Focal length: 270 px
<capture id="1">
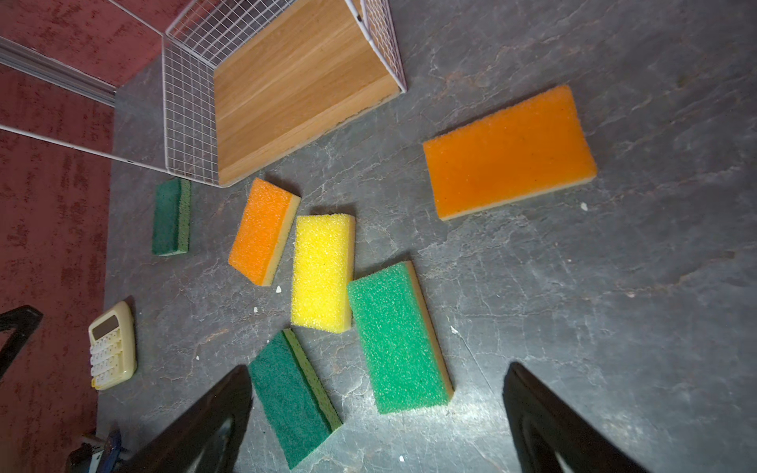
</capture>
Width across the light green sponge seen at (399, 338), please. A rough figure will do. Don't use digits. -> Seven centimetres.
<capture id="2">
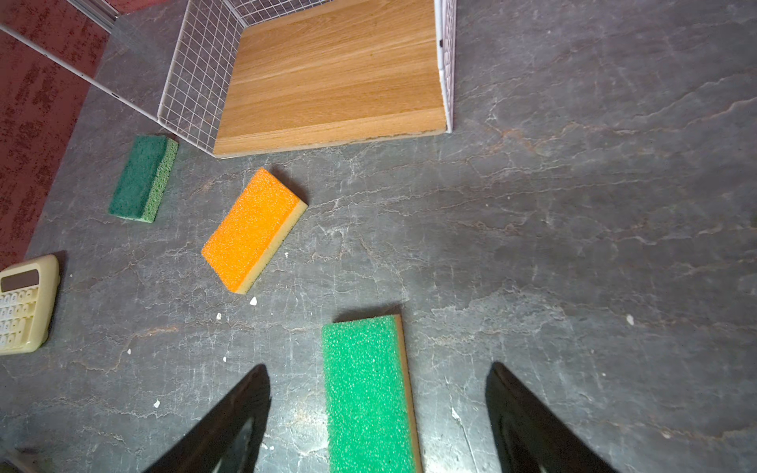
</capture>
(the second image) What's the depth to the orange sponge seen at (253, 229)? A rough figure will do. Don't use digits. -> Twenty-eight centimetres.
